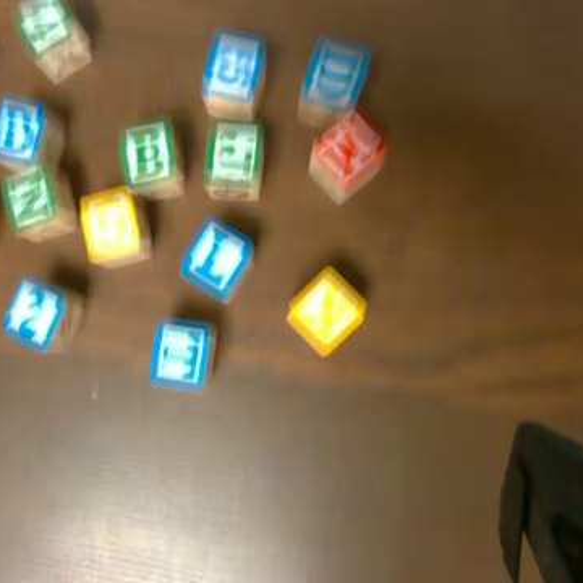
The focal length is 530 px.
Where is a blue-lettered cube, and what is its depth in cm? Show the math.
Location: (234, 73)
Endpoints: (204, 70), (263, 80)
Apparent size = sqrt((263 - 204)^2 + (80 - 70)^2) = 60 px
Physical size: about 3.4 cm
Depth = focal length * physical size / apparent size = 530 * 3.4 / 60 = 30.0 cm
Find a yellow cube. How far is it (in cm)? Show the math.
Location: (327, 306)
Endpoints: (302, 336), (351, 287)
Apparent size = sqrt((351 - 302)^2 + (336 - 287)^2) = 69 px
Physical size: about 3.8 cm
Depth = focal length * physical size / apparent size = 530 * 3.8 / 69 = 29.2 cm
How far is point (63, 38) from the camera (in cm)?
31.0
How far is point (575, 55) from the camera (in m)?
0.307
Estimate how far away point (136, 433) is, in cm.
31.7
